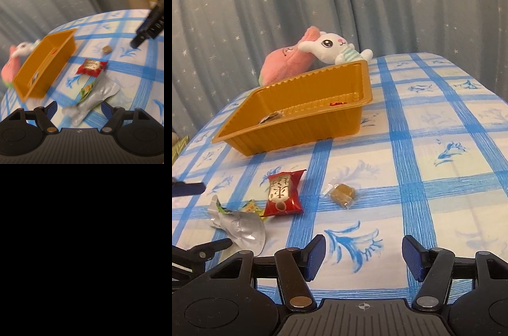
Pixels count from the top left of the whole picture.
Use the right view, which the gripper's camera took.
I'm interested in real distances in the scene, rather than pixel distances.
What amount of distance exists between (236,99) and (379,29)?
1.954 ft

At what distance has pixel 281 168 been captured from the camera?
0.307 metres

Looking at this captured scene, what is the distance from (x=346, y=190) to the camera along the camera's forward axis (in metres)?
0.223

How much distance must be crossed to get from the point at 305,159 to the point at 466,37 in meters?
0.784

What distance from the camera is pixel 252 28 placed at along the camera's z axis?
687 millimetres

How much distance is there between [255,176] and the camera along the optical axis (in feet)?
1.018

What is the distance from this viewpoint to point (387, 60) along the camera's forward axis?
2.105 feet

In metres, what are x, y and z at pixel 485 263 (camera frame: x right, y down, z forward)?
(0.057, 0.037, 0.065)

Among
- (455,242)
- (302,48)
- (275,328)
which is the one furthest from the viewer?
(302,48)

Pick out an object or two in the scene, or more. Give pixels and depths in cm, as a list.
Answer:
- crumpled silver packet (243, 228): 21.2 cm
- white rabbit plush (330, 46): 49.4 cm
- pink plush (283, 60): 55.0 cm
- red snack packet (283, 196): 22.2 cm
- blue-checked tablecloth (465, 161): 22.3 cm
- gold plastic tray (295, 80): 43.7 cm

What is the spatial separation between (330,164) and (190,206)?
0.844ft

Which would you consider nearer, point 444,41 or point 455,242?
point 455,242

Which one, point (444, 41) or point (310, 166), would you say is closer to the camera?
point (310, 166)

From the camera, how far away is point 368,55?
1.771ft

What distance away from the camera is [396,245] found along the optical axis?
6.78 inches

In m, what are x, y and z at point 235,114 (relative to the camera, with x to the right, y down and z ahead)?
(-0.206, -0.107, 0.379)

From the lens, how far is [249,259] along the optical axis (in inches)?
3.11

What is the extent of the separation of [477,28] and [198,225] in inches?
39.27
